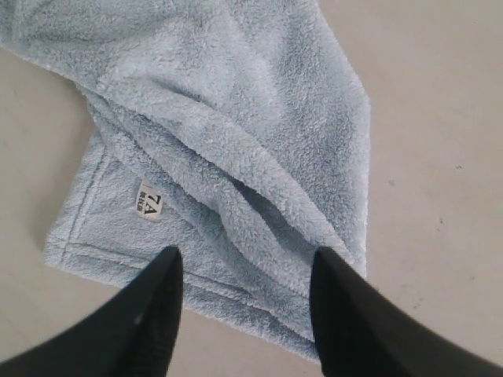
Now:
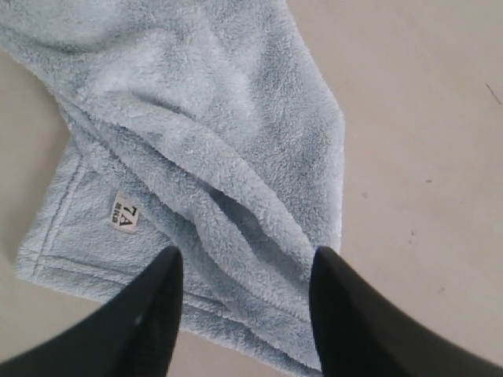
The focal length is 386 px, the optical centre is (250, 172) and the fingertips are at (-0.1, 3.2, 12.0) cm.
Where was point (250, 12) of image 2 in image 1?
out of view
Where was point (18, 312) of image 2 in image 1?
[47, 299]
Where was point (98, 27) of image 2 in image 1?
[120, 16]
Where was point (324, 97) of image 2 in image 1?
[350, 81]
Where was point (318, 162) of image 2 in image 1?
[343, 149]
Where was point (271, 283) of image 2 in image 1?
[297, 272]
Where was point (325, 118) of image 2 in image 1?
[350, 103]
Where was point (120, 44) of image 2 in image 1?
[139, 34]
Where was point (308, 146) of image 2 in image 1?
[332, 132]
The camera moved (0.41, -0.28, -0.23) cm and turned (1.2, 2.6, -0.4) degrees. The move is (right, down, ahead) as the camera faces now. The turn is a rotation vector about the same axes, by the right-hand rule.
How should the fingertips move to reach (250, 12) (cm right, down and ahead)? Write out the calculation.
In image 1: out of view, so can't triangulate
Depth ≈ 29.3 cm
Right of the camera = (x - centre x) · depth / focal length = (250 - 250) · 29.3 / 386 = 0.0 cm
Down from the camera = (y - centre y) · depth / focal length = (12 - 172) · 29.3 / 386 = -12.1 cm
Offset = (right, down, depth) - fingertips = (0.0, -12.1, 29.3) - (-0.1, 3.2, 12.0) = (0.1, -15.3, 17.3) cm
Between the fingers? no
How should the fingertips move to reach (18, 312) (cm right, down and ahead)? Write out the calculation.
In image 1: (47, 299)
Lens distortion: small
With the camera's turn undone = (47, 299) rotated by (-1.2, -2.6, 0.4) degrees = (22, 310)
Disparity in x = 22 - 18 = 4 px, too small to triangulate
Depth ≈ 27.0 cm
Right of the camera ≈ -16.0 cm
Down from the camera ≈ 9.7 cm
Offset = (right, down, depth) - fingertips = (-16.0, 9.7, 27.0) - (-0.1, 3.2, 12.0) = (-15.9, 6.5, 15.0) cm
Between the fingers? no
